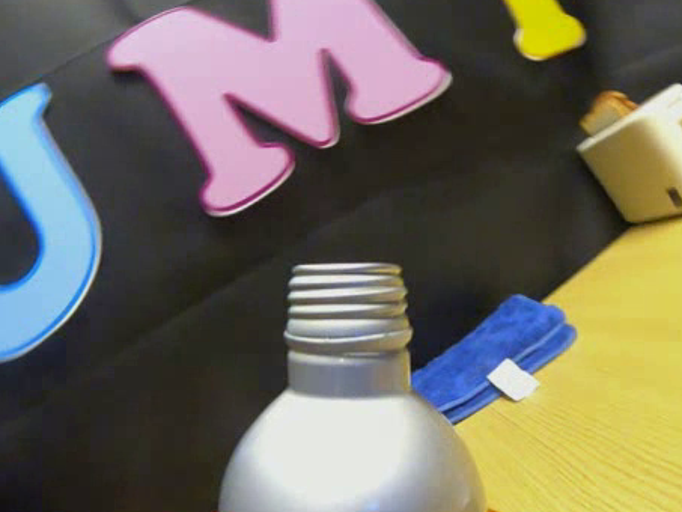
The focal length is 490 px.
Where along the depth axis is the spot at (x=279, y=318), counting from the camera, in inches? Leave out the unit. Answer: 21.0
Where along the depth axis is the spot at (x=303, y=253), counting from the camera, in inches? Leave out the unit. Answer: 21.4
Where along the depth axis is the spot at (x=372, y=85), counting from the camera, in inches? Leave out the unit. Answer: 21.5
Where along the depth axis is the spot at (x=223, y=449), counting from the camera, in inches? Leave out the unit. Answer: 20.6
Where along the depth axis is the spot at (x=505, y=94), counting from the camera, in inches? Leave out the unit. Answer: 23.2
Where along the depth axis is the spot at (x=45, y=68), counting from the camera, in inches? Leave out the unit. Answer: 18.7
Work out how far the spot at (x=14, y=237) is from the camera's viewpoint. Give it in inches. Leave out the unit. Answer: 18.5
